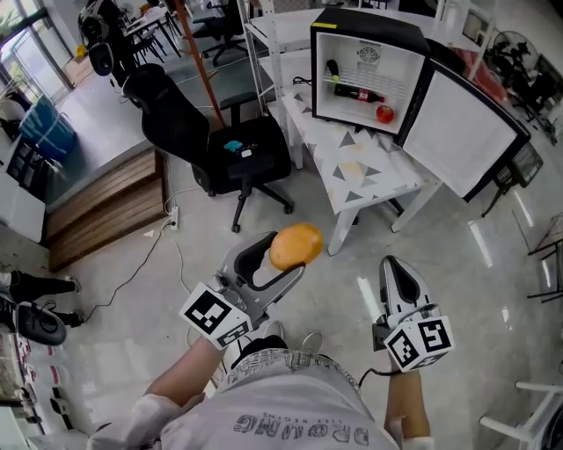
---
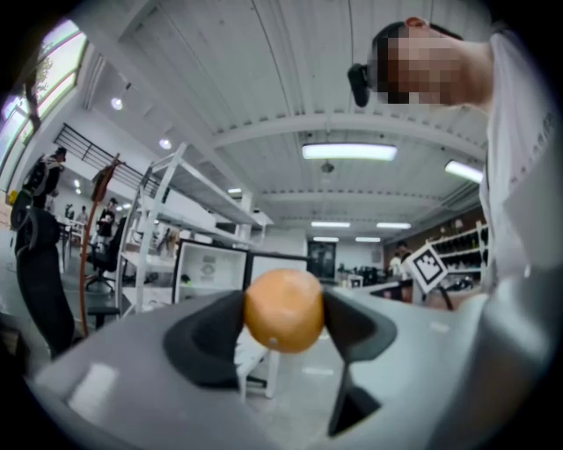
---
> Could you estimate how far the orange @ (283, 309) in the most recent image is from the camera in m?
0.08 metres
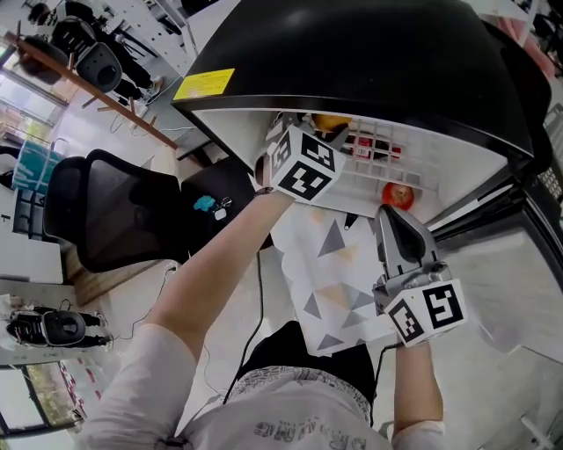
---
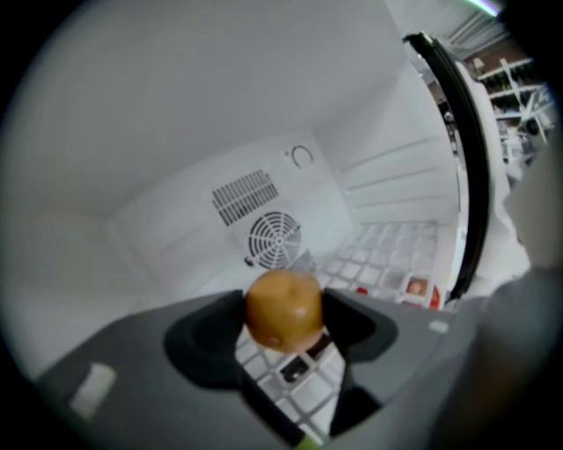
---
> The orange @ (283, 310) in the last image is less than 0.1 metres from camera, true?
yes
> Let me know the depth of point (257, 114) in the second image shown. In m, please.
1.39 metres
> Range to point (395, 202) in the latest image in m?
0.18 metres
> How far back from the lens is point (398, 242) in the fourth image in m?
0.16 metres
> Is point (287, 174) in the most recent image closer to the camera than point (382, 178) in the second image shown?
yes
